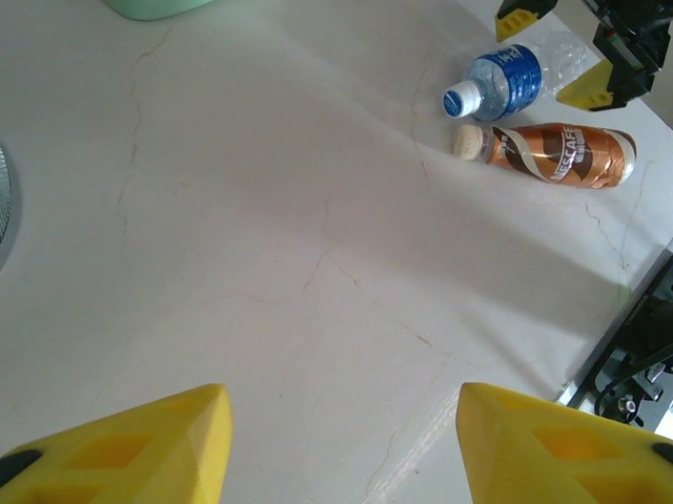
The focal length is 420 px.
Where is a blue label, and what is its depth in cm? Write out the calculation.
Location: (519, 65)
Endpoints: (505, 48), (523, 107)
Size in the image = √((523 − 505)² + (107 − 48)²) = 62 px
Physical size ≈ 5.8 cm
Distance from the camera = focal length × physical size ÷ size in the image = 420 × 5.8 ÷ 62 = 39.3 cm
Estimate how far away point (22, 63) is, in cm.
34.0
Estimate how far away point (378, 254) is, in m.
0.36
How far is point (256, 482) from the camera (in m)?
0.29
